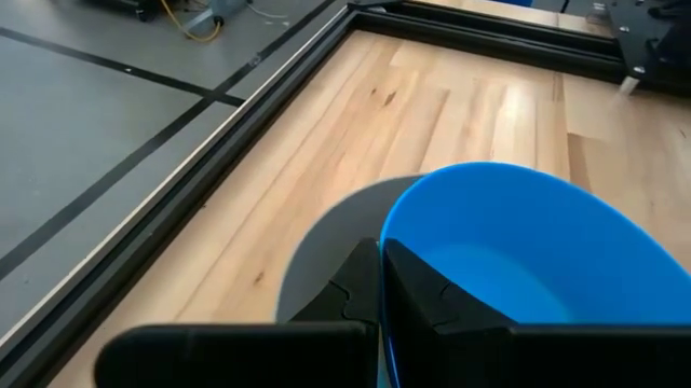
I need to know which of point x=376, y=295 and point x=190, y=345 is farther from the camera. point x=376, y=295
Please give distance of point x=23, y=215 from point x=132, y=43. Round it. 131 cm
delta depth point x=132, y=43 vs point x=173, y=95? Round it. 33 cm
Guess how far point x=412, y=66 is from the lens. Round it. 38 cm
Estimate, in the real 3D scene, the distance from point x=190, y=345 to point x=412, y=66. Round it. 39 cm
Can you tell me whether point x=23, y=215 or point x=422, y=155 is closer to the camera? point x=422, y=155
